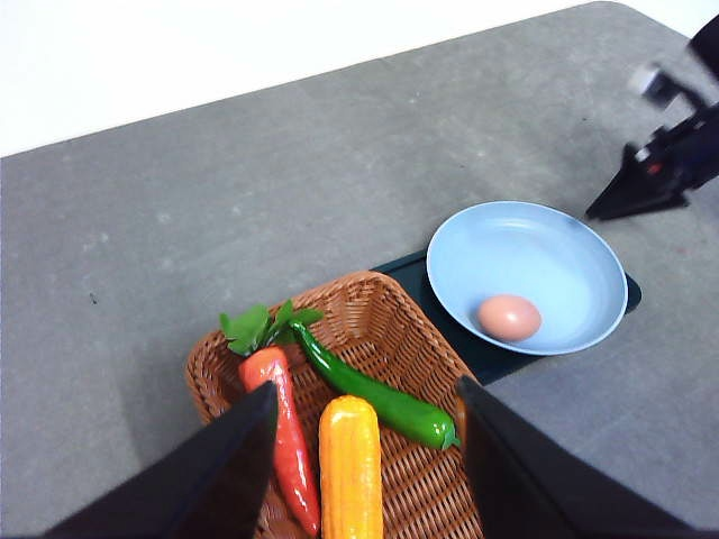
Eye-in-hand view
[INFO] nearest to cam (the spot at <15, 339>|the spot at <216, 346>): The spot at <216, 346>
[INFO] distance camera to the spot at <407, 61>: 87.7 cm
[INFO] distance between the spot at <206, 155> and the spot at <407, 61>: 39.6 cm
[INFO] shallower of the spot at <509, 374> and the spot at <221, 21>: The spot at <509, 374>
